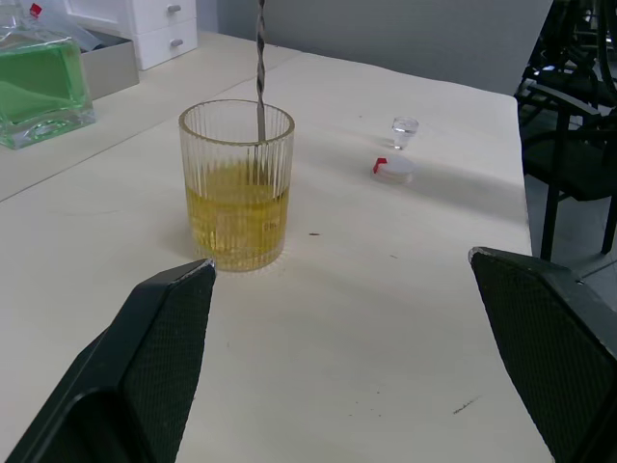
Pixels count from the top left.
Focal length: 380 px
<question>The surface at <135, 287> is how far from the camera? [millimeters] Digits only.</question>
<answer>74</answer>
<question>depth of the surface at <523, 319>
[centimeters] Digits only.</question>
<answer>7.8</answer>
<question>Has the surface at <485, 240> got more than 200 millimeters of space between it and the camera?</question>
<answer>Yes</answer>
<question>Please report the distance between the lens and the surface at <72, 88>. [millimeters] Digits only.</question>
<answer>382</answer>
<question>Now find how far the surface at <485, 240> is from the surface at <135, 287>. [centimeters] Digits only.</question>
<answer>30.1</answer>
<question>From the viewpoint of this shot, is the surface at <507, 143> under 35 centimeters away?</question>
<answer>No</answer>
